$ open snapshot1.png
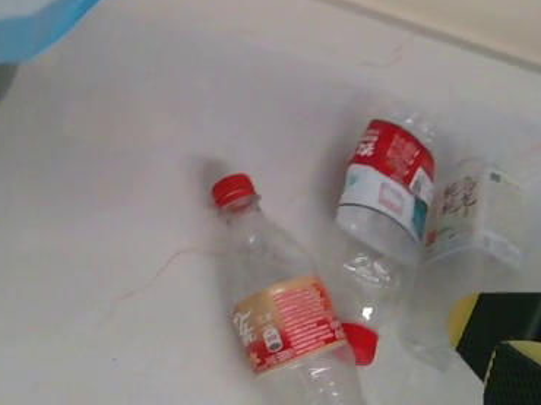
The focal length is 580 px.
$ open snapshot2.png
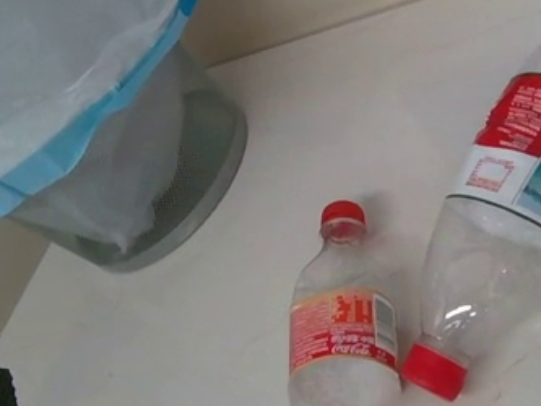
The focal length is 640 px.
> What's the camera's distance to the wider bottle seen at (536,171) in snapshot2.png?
13.0in
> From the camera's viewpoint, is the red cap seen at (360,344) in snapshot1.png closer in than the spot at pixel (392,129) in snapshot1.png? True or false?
True
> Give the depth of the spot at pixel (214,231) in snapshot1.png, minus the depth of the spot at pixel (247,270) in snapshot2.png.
-3.4in
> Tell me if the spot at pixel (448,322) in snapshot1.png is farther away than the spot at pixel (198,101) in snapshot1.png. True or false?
False
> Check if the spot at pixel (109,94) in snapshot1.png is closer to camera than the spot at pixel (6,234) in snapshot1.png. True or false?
False
